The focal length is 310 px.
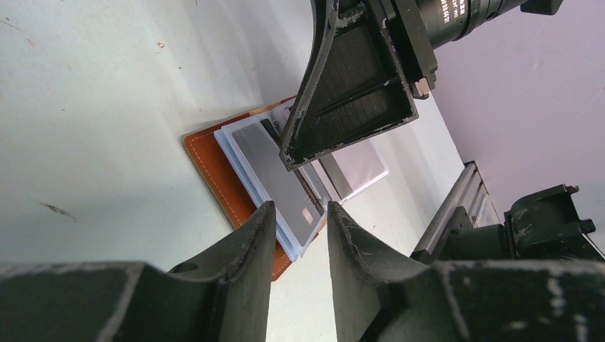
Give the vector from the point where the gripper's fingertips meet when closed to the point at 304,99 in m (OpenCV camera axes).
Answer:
(0.002, -0.059, 0.023)

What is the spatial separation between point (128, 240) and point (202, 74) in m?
0.119

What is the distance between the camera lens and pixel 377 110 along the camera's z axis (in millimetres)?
174

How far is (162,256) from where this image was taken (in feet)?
0.505

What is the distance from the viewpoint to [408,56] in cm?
17.0

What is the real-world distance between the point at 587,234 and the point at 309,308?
0.279 metres

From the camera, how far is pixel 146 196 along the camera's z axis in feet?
0.518

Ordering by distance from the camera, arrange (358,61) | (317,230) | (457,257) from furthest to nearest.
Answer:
(457,257), (317,230), (358,61)

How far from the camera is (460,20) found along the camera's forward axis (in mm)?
176

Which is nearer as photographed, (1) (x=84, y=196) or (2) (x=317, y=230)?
(1) (x=84, y=196)

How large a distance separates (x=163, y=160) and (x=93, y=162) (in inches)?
1.31

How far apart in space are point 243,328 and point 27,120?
137mm

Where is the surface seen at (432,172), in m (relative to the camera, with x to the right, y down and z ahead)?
(0.196, 0.001, 0.466)

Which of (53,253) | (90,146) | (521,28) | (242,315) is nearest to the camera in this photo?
(242,315)

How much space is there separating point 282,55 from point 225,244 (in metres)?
0.229

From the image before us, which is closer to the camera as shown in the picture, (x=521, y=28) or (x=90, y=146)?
(x=90, y=146)

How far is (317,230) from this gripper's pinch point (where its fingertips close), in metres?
0.090

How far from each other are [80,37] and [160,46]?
4.3 cm

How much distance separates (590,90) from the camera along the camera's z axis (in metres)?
0.516

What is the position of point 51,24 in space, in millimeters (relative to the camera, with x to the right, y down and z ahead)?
(-126, -74, 151)

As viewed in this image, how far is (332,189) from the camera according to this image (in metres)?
0.247

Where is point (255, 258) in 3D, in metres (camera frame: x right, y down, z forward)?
(-0.013, 0.024, 0.085)

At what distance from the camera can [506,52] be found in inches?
22.21

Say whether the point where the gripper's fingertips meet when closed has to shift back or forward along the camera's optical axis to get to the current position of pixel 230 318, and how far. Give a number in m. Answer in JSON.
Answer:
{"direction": "back", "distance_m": 0.092}

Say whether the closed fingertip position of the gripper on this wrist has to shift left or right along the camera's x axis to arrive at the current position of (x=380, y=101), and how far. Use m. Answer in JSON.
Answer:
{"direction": "right", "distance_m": 0.045}

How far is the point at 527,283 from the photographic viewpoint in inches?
1.27

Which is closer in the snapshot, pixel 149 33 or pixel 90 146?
pixel 90 146
